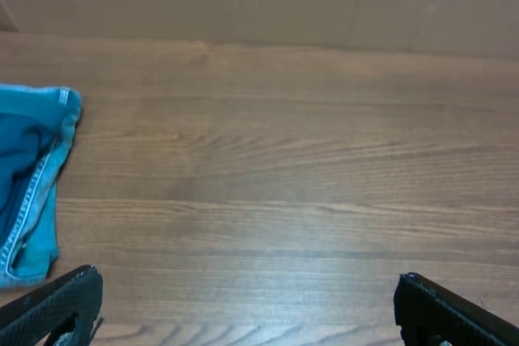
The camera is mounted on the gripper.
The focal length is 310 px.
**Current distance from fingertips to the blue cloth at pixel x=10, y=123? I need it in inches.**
I'd put it at 16.6 inches.

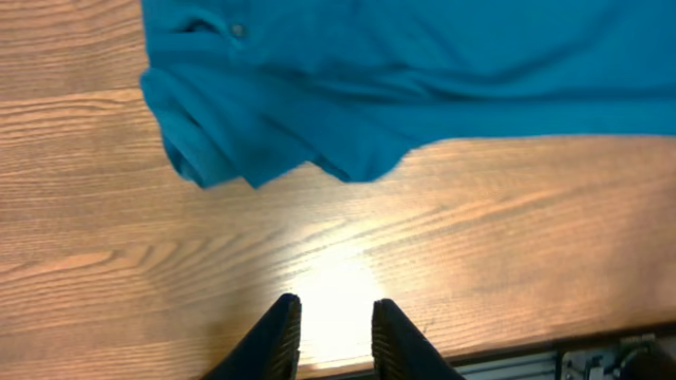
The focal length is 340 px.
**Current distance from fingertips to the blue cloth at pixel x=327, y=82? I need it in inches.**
I'd put it at 10.9 inches.

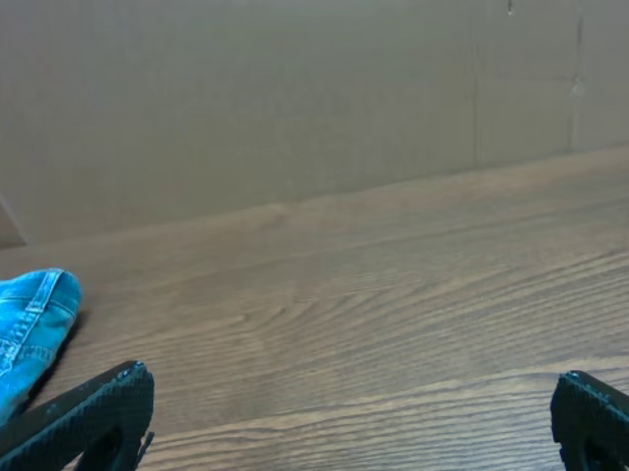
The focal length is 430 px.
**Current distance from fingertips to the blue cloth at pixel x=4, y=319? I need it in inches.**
I'd put it at 15.5 inches.

